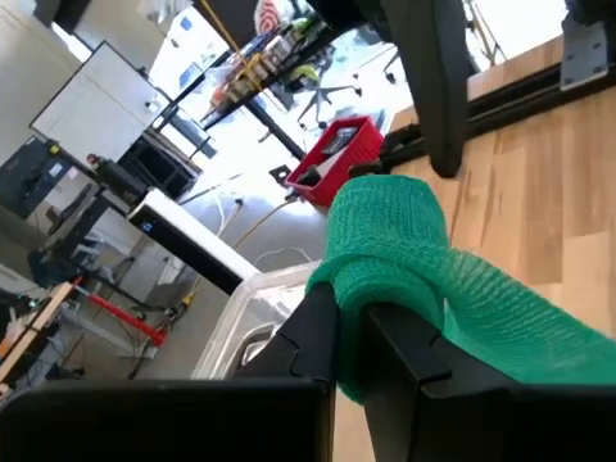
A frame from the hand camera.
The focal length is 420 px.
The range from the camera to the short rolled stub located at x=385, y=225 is 0.11 m.
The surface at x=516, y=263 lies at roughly 0.45 m from the camera.
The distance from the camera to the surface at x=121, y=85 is 4.26 m.
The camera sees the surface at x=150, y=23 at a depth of 3.80 m.
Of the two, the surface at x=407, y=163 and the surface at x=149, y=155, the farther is the surface at x=149, y=155.
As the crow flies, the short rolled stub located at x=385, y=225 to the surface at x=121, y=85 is 4.83 m.
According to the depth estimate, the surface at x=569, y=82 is 0.54 m from the camera.
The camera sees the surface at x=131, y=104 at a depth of 4.33 m.
